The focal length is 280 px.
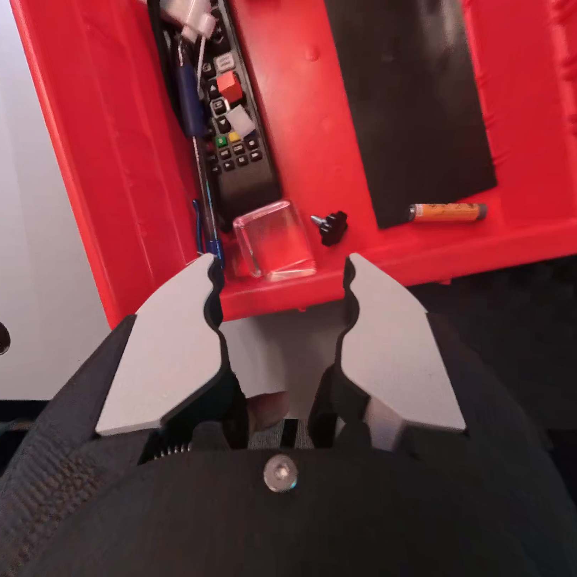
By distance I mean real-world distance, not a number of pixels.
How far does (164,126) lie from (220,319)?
13.0 cm

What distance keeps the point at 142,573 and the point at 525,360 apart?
209 millimetres

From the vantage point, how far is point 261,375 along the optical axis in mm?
218

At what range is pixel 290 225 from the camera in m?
0.18

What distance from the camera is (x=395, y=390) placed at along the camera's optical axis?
0.07 meters

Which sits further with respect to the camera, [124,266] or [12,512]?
[124,266]

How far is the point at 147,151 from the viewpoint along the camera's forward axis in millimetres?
146

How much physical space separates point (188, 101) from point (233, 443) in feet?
0.60

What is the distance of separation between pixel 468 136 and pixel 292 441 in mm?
309

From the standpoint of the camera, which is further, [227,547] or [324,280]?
[324,280]

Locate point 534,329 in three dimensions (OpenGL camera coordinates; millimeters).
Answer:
(144, -24, -170)

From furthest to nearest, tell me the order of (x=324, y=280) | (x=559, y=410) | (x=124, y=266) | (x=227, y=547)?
(x=559, y=410)
(x=324, y=280)
(x=124, y=266)
(x=227, y=547)

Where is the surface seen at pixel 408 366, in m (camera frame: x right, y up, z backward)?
(0.031, -0.020, -0.074)

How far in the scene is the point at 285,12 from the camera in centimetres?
17.4

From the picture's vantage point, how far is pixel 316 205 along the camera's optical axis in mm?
190

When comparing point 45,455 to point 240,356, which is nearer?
point 45,455

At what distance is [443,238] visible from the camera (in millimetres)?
182

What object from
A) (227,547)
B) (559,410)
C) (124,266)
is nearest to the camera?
(227,547)

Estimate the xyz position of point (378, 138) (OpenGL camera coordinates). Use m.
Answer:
(0.057, 0.095, -0.177)

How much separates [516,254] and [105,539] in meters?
0.17

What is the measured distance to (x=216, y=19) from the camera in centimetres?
16.1

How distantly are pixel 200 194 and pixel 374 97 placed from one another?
0.12m

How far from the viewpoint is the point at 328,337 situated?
0.21 m
